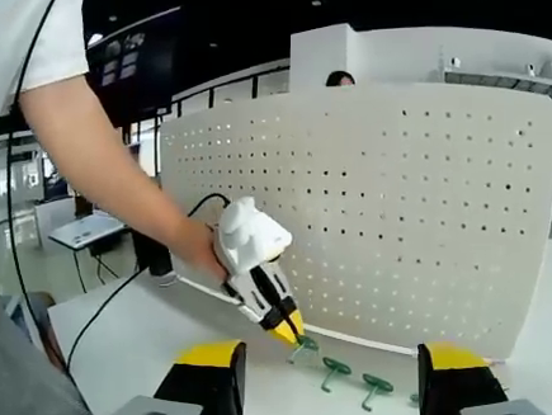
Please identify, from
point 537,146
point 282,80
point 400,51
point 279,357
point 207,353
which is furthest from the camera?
point 282,80

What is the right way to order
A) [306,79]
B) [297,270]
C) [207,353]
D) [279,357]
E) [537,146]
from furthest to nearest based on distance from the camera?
[306,79] → [297,270] → [279,357] → [537,146] → [207,353]

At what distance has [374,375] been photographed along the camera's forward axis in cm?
29.1

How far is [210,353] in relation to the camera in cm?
8.8

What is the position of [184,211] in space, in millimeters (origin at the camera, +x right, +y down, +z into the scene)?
(-197, 7, 555)

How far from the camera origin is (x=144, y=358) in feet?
1.119

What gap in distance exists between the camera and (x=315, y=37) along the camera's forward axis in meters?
2.612

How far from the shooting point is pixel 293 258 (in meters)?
0.406

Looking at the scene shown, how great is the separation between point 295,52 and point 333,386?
3.247 meters

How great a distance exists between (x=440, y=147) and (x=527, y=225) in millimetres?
143

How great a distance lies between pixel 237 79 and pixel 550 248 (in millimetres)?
4607

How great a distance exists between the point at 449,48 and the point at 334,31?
126.3 cm

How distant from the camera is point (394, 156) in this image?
0.294 metres

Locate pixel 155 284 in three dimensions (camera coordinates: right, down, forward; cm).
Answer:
(-30.4, 18.3, 59.8)

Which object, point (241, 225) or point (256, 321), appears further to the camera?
point (256, 321)

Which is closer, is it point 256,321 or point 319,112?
point 256,321

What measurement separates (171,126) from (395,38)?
9.276 ft

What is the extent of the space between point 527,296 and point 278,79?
161.77 inches

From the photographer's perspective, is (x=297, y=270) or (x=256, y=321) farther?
(x=297, y=270)

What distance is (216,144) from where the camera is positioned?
463 millimetres

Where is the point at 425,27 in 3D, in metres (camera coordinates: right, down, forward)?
(1.480, -1.985, 2.068)

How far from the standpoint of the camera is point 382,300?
0.333 m

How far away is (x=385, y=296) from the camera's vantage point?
0.330 m
